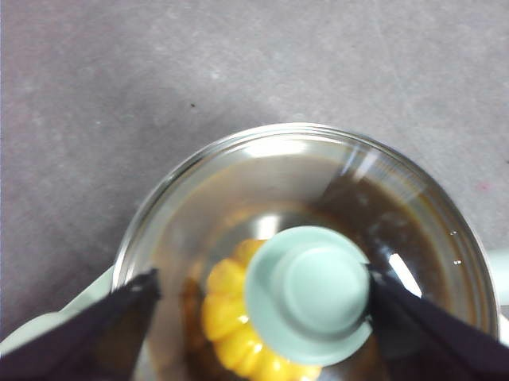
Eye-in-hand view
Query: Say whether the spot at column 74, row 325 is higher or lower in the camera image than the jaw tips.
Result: The spot at column 74, row 325 is lower in the camera image.
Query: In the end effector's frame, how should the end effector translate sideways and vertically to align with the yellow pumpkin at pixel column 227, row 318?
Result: It's 0.7 in to the left and 2.0 in down.
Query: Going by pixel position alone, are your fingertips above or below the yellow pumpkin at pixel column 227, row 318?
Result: The fingertips appear above the yellow pumpkin at pixel column 227, row 318 in the photo.
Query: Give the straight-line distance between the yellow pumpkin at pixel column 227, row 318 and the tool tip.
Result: That's about 2.6 in.
